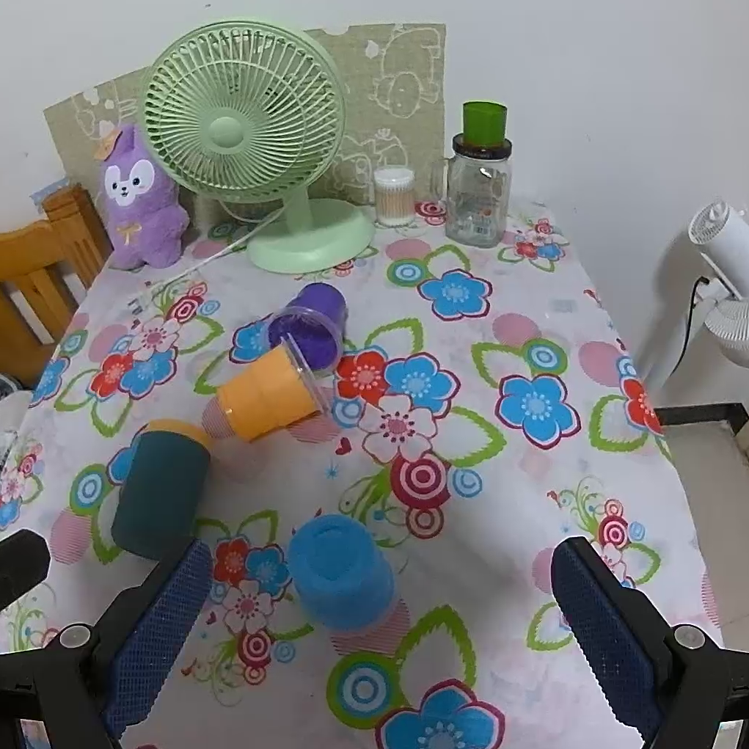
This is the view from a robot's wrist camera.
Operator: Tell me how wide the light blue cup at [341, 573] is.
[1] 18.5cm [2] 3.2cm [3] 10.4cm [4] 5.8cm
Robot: [4]
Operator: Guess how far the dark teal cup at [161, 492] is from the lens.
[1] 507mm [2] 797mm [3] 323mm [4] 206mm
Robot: [3]
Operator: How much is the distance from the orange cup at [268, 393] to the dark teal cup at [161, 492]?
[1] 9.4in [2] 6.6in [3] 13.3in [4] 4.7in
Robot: [4]
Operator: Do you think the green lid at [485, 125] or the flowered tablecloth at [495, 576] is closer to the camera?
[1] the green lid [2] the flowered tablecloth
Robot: [2]
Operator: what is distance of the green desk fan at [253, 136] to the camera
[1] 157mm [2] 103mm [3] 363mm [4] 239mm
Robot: [3]
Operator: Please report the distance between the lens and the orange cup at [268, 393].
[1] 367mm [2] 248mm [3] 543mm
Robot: [1]
